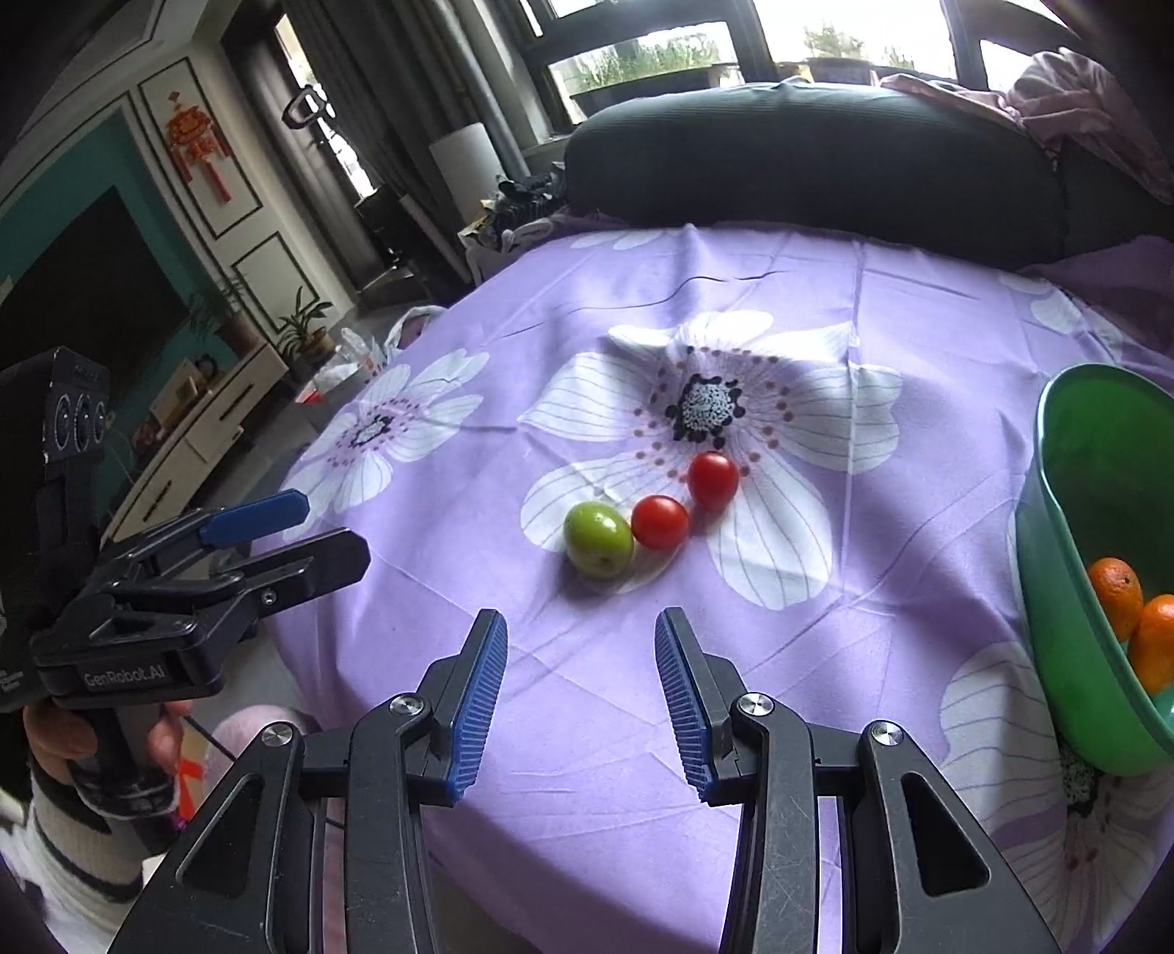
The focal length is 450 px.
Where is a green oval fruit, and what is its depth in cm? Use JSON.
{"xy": [599, 540], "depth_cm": 20.9}
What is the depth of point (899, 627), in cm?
15.0
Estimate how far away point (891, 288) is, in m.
0.304
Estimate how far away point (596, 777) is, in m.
0.142
